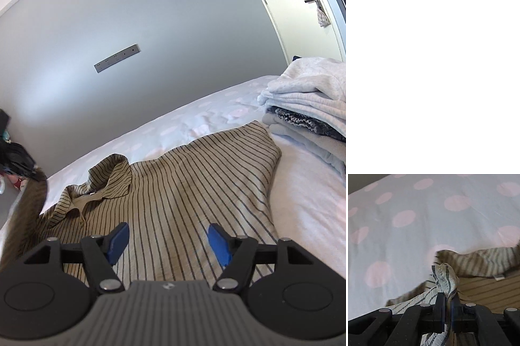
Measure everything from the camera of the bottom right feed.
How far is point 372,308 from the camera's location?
0.35 metres

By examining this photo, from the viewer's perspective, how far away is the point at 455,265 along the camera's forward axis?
317mm

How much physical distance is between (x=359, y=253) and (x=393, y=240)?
0.10 metres

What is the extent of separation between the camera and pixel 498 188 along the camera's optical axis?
45.3cm

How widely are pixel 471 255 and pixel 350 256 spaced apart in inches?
12.99

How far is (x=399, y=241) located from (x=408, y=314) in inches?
14.31

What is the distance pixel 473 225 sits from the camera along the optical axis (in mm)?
399

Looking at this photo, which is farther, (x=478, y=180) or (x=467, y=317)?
(x=478, y=180)

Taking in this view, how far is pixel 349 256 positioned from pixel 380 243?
101 millimetres

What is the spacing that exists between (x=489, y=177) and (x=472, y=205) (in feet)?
0.45

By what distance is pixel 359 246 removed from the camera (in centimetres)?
48.9

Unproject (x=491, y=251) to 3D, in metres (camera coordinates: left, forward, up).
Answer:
(-0.096, 0.306, 0.013)

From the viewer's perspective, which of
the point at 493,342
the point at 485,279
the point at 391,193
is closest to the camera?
the point at 493,342

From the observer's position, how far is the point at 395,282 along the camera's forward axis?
373 millimetres

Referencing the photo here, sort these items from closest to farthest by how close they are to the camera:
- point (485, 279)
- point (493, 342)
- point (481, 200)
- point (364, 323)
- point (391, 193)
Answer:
1. point (493, 342)
2. point (364, 323)
3. point (485, 279)
4. point (481, 200)
5. point (391, 193)

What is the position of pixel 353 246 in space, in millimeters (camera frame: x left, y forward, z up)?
(231, 502, 38)

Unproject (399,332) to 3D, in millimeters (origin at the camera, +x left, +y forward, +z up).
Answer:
(15, 75, -31)

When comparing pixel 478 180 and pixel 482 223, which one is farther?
pixel 478 180

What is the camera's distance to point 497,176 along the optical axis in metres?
0.49

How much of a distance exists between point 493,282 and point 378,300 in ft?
0.73

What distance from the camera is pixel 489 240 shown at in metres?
0.36

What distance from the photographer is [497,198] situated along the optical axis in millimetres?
430

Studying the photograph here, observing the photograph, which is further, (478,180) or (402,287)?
(478,180)
